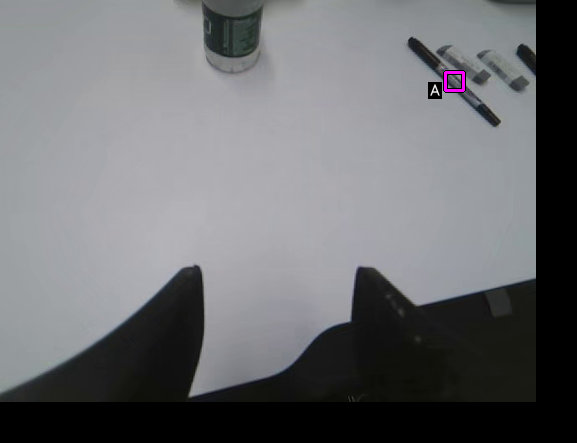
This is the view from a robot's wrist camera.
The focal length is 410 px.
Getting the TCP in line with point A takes 20.1 centimetres right and 1.6 centimetres up.
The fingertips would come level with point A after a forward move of 37.0 centimetres.
